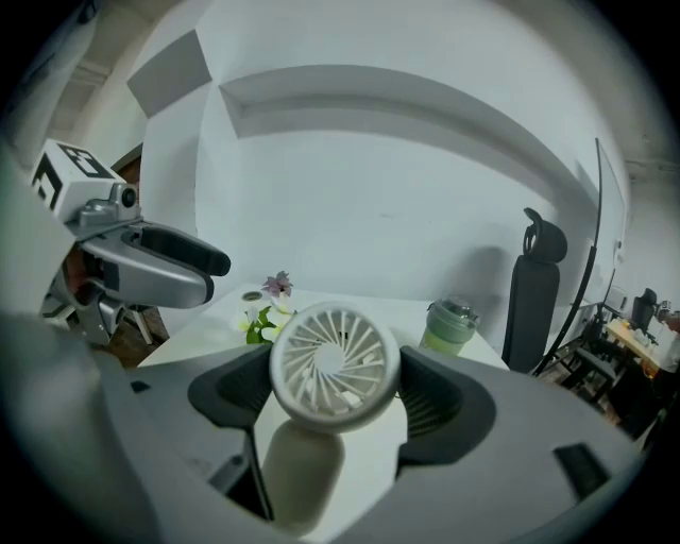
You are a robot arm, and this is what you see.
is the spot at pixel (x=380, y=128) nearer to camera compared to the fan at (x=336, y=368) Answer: No
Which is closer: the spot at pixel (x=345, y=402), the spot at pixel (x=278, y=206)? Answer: spot at pixel (x=345, y=402)
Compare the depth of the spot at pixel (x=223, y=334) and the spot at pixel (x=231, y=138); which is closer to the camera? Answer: spot at pixel (x=223, y=334)
